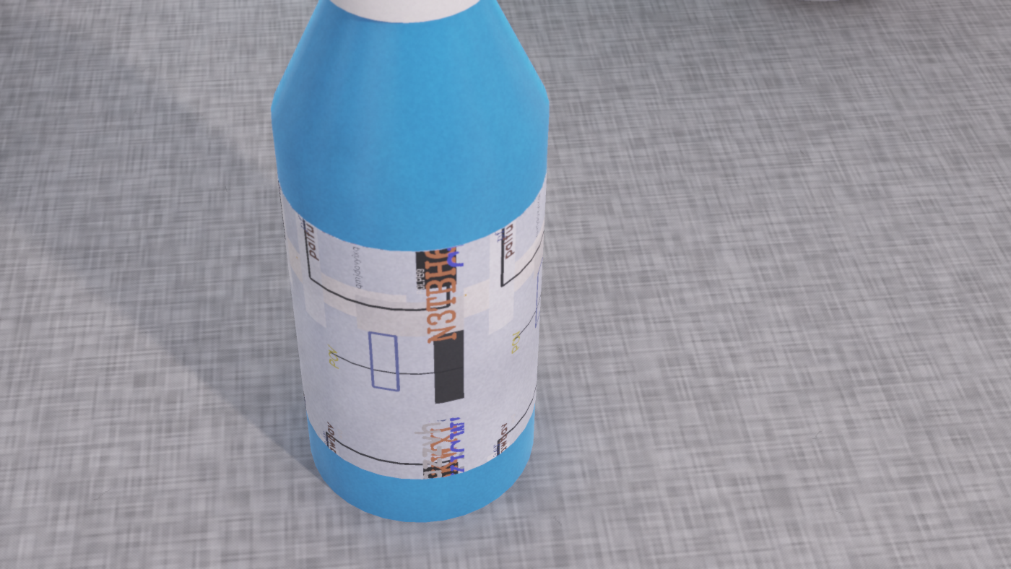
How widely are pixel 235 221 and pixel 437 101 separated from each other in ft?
0.497

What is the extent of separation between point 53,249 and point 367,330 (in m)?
0.137

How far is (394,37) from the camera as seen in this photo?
0.234 m

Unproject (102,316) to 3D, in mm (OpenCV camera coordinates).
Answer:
(-100, 8, 350)

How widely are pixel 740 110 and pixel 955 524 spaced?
0.499ft

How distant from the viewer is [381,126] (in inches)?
9.41

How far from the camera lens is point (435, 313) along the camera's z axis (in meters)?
0.263

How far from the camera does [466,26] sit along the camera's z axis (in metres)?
0.238

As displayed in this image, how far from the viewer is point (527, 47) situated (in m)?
0.438

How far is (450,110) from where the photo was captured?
240mm

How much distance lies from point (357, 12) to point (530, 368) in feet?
0.308

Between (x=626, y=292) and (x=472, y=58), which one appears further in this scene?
(x=626, y=292)

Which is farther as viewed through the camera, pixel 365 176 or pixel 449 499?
pixel 449 499

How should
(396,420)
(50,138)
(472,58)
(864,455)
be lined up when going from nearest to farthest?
1. (472,58)
2. (396,420)
3. (864,455)
4. (50,138)

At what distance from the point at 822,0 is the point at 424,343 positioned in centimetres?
24.7

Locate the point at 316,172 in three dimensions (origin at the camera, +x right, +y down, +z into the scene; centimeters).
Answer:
(-3.3, -1.9, 24.6)

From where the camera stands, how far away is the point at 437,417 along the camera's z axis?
0.929 feet

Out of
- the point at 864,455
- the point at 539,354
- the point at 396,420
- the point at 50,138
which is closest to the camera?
the point at 396,420

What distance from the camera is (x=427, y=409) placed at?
0.281m

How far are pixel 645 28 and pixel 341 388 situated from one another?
20.7 cm

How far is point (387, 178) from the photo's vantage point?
242mm

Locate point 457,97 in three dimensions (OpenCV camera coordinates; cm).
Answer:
(-0.8, -3.2, 24.0)

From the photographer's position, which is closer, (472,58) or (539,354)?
(472,58)
